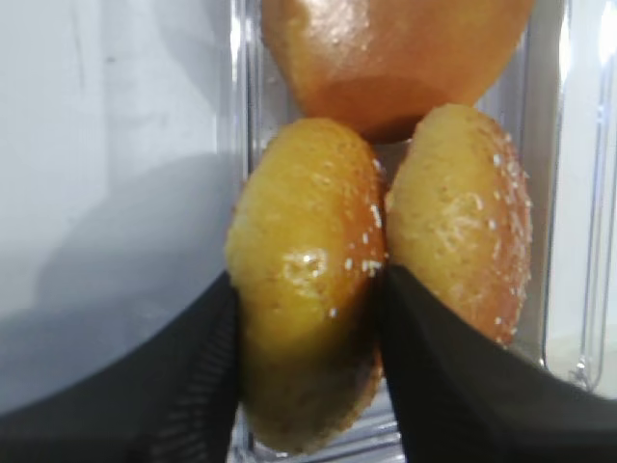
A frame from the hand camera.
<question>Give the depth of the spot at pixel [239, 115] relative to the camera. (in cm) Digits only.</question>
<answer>16.9</answer>
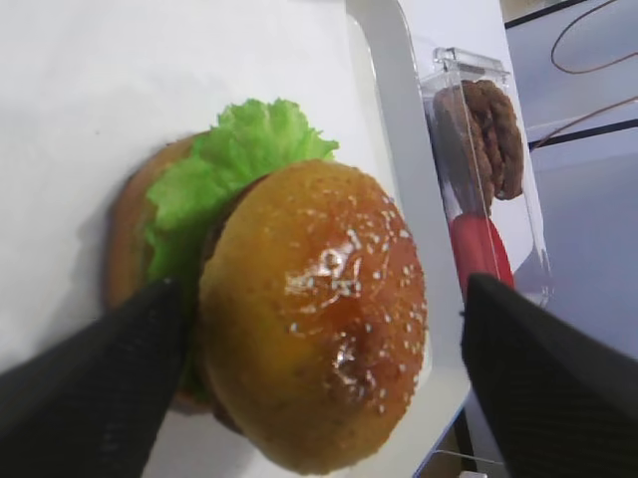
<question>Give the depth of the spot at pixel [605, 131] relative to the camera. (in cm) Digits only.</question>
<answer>99.7</answer>
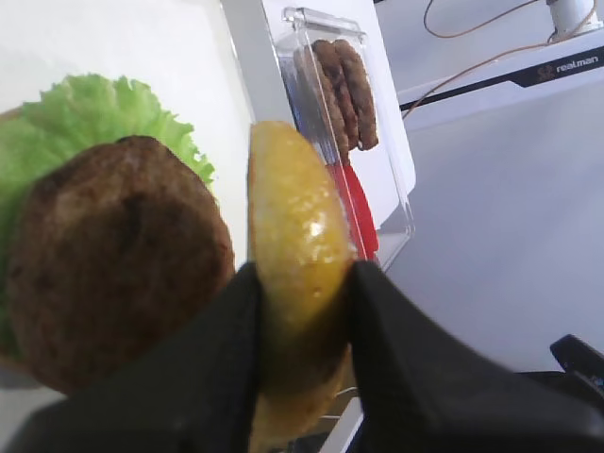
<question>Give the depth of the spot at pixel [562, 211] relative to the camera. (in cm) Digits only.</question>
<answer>139.7</answer>
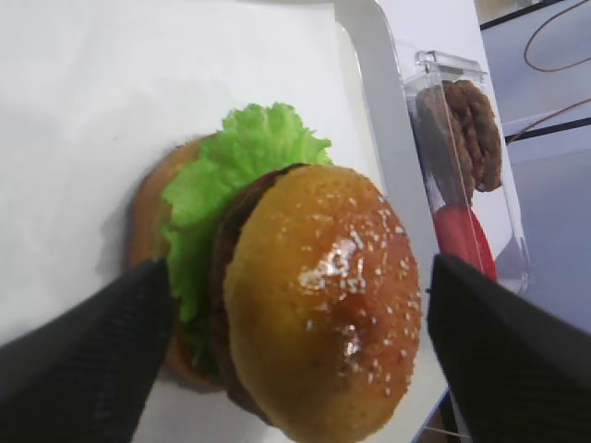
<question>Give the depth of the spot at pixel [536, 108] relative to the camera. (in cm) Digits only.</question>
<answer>126.0</answer>
